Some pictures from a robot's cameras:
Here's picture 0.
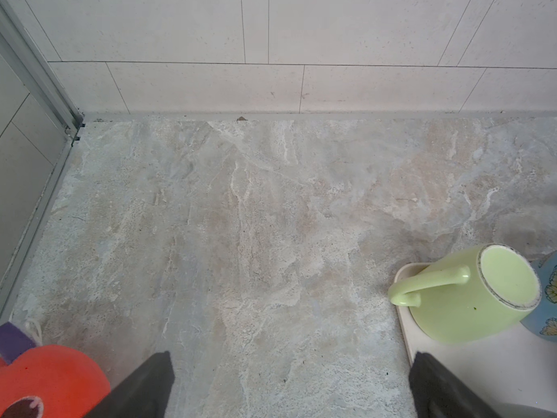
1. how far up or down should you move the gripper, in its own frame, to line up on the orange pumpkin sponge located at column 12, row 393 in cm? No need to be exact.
In the tool frame, the up-or-down offset from the tool line to the orange pumpkin sponge located at column 12, row 393 is 10 cm down.
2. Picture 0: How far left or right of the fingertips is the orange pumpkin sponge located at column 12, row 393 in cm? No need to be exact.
The horizontal offset in the image from the tool tip to the orange pumpkin sponge located at column 12, row 393 is 19 cm left.
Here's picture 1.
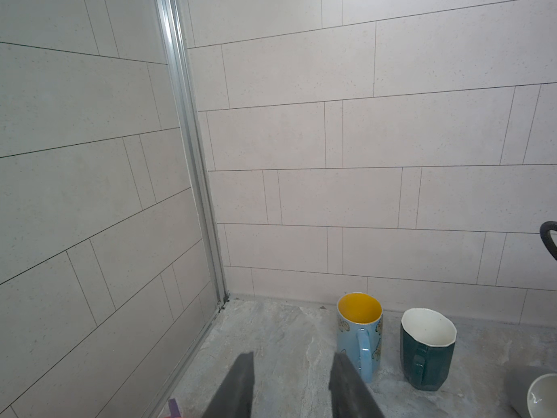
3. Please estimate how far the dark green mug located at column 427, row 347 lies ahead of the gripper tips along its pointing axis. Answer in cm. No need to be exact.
Depth-wise, along the approach, the dark green mug located at column 427, row 347 lies in front of the fingers by 23 cm.
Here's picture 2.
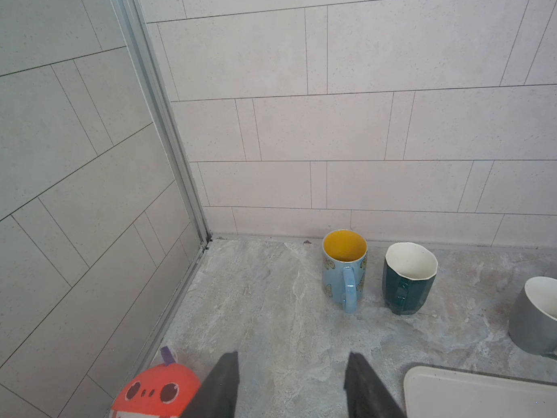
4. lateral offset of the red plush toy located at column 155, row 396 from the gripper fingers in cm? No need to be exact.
Taken left-right from the claw, the red plush toy located at column 155, row 396 is located 17 cm left.
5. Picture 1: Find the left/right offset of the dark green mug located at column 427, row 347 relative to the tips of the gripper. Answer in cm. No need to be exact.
The off-center distance of the dark green mug located at column 427, row 347 from the gripper centerline is 22 cm right.
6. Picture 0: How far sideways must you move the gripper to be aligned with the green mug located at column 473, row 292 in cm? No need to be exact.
Lining my fingers up with the green mug located at column 473, row 292 takes a sideways move of 17 cm right.
